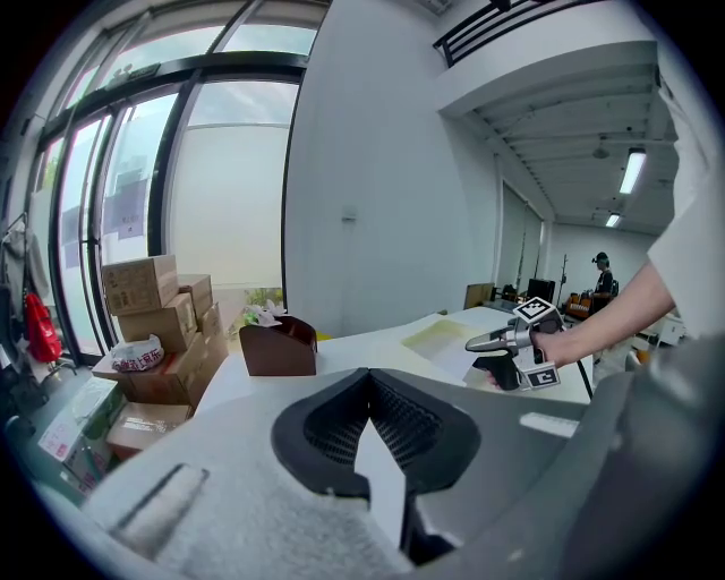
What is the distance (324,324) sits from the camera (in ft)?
3.50

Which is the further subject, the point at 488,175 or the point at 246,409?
the point at 488,175

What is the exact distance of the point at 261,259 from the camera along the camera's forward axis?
110.7cm

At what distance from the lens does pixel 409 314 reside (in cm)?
136.5

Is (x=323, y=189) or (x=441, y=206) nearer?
(x=323, y=189)

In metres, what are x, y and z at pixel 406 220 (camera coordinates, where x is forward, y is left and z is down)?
(1.165, -0.296, -0.477)

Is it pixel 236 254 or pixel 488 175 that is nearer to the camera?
pixel 236 254

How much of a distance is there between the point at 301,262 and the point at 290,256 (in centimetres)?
7.1

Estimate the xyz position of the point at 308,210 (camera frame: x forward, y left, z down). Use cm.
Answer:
(88.4, 31.4, -42.8)

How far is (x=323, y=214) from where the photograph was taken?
925 millimetres

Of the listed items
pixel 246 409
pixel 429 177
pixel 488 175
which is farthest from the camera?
pixel 488 175

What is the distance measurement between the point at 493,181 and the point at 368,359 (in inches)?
95.41

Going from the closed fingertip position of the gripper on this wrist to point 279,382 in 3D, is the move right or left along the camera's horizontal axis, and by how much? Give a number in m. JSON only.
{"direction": "left", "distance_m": 0.190}

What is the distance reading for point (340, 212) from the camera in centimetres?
96.3

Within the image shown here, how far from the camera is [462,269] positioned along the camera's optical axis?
156.3 cm

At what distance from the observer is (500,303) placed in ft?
5.78

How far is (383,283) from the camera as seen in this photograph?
3.921 ft

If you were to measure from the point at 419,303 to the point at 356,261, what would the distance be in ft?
2.21

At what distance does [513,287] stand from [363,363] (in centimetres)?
365.5

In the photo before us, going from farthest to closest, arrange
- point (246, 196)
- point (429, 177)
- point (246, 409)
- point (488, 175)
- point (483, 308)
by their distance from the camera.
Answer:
point (488, 175)
point (429, 177)
point (246, 196)
point (483, 308)
point (246, 409)

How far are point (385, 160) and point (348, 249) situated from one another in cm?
67.7

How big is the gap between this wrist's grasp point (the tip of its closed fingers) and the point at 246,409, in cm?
29.1

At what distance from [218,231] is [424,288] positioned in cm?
162.1

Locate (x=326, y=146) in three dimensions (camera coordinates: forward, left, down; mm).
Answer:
(830, 224, -827)

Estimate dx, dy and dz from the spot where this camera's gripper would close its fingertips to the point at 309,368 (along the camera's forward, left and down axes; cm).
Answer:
(23.4, 12.9, 12.7)

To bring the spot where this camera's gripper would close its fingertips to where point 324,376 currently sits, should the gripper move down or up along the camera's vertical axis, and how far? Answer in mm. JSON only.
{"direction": "down", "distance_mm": 146}

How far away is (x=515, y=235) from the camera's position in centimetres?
238.3
